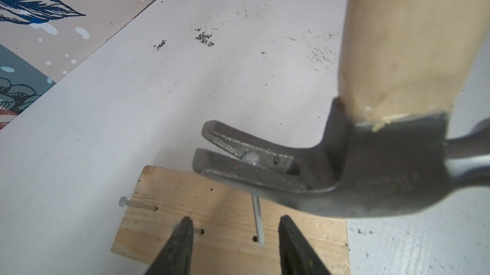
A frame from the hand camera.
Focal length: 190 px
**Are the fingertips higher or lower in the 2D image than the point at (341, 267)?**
Higher.

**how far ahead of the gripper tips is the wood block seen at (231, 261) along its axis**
Roughly 1in.

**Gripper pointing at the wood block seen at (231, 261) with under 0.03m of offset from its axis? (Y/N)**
N.

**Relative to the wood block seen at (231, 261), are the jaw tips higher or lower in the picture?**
Higher.

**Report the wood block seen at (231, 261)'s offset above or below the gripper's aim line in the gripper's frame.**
Down 3in.

